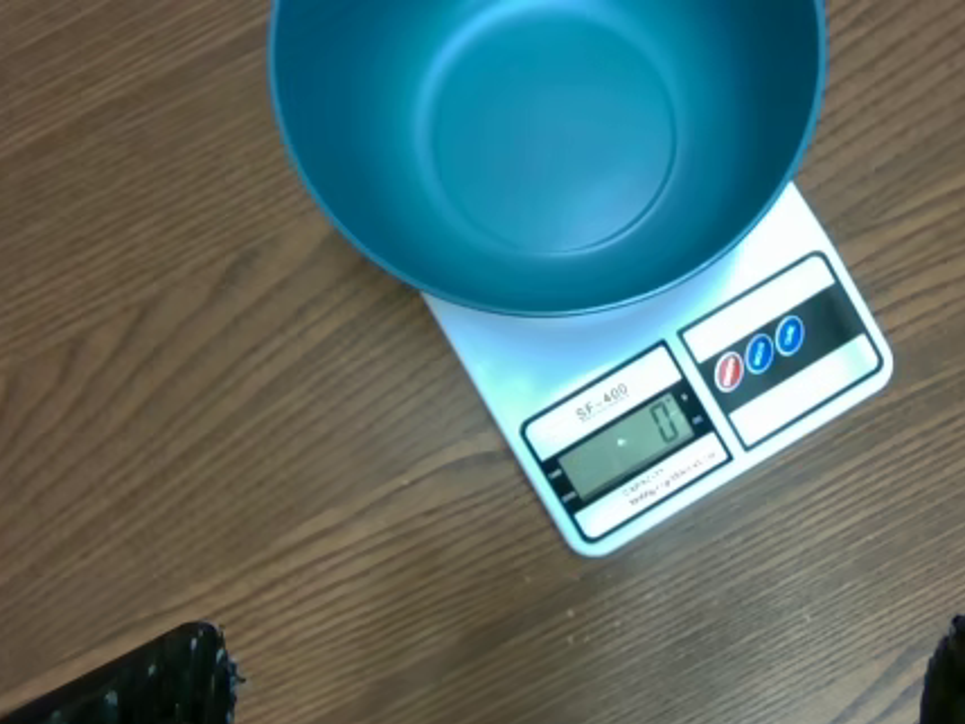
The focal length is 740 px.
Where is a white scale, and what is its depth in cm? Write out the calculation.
Location: (654, 393)
Opposite edges: (504, 432), (831, 245)
Size in the image = √((831 − 504)² + (432 − 245)²) = 377 px
Real size ≈ 15.1 cm
Depth = focal length × real size ÷ size in the image = 740 × 15.1 ÷ 377 = 29.6 cm
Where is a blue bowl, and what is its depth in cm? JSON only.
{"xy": [549, 145], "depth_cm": 28.1}
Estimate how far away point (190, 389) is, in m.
0.312
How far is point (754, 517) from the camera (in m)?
0.306
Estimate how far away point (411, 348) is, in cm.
31.3
